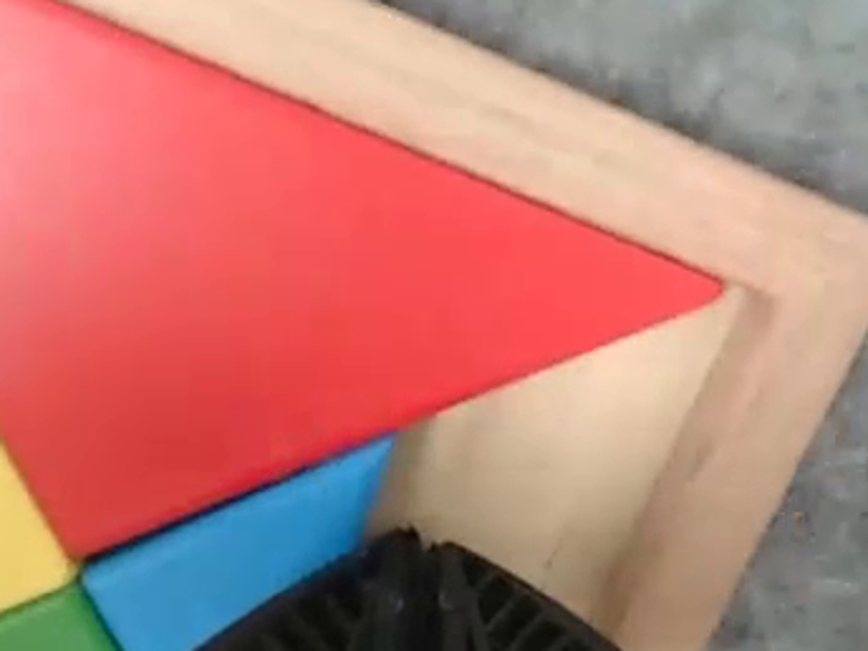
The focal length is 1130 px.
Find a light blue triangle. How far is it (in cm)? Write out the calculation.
Location: (235, 553)
Edges: (106, 627), (377, 492)
Size in pixels = √((377 - 106)² + (627 - 492)²) = 303 px
Actual size ≈ 2.9 cm
Depth = focal length × actual size / size in pixels = 1130 × 2.9 / 303 = 10.8 cm
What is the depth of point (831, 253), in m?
0.11
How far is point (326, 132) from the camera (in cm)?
10.1
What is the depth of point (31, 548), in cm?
11.0
